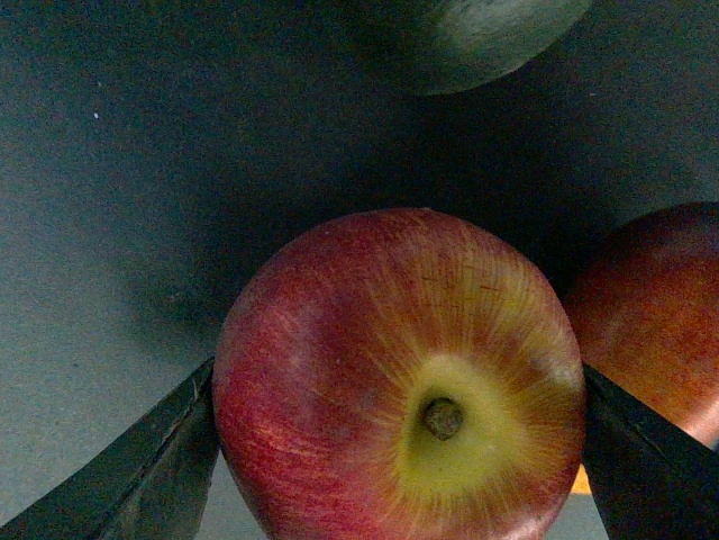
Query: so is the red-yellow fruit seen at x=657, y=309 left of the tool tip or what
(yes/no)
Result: no
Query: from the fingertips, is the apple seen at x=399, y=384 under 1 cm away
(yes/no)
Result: no
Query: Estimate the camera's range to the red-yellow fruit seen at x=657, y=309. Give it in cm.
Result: about 11.7 cm
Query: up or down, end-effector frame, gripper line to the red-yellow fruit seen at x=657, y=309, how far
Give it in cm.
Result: 0.3 cm up
